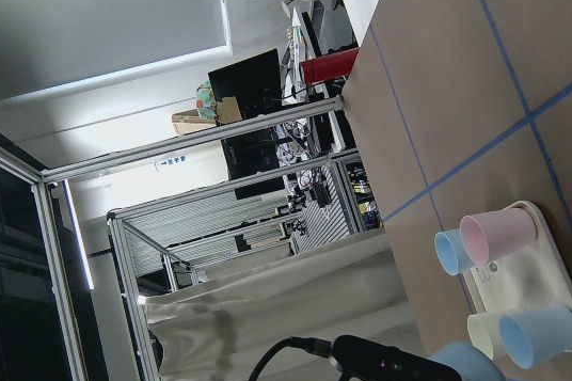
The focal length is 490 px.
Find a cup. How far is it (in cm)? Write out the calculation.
Position in the image: (536, 334)
Edges: (531, 311), (551, 358)
Apparent size = √((551 - 531)² + (358 - 311)²) = 51 px
Actual size ≈ 6.6 cm
Distance = focal length · actual size / apparent size = 490 · 6.6 / 51 = 63.4 cm
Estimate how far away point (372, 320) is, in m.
1.97
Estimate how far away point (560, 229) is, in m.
0.66
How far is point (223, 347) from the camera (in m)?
1.94
